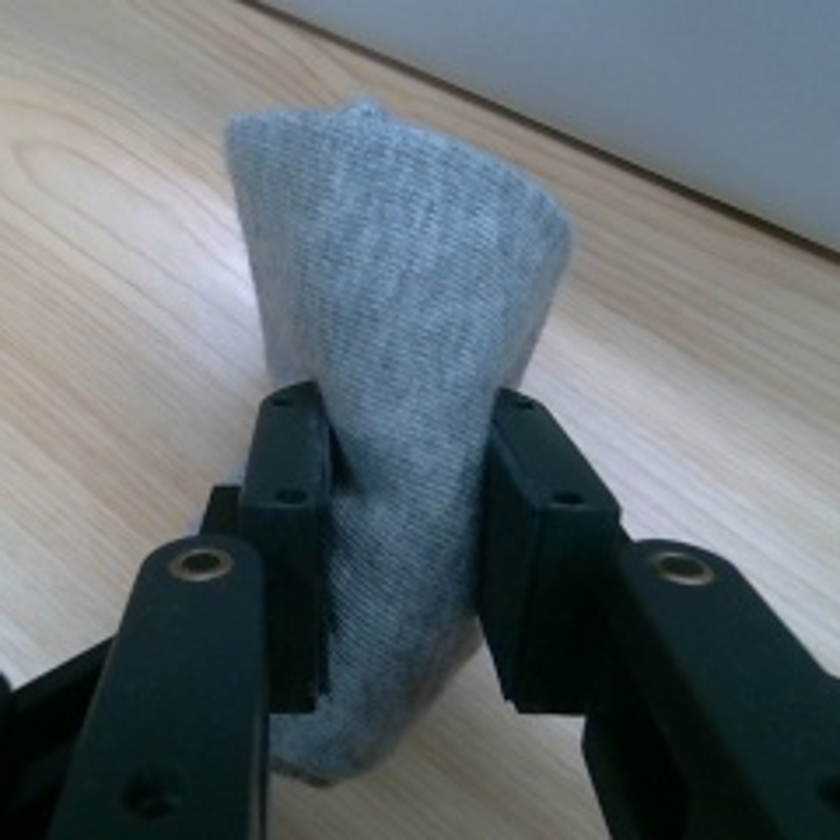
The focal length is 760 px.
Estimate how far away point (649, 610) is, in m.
0.07
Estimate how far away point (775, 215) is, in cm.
15.3
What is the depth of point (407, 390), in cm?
8.8
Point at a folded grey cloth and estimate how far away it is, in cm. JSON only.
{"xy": [397, 334], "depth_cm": 8.6}
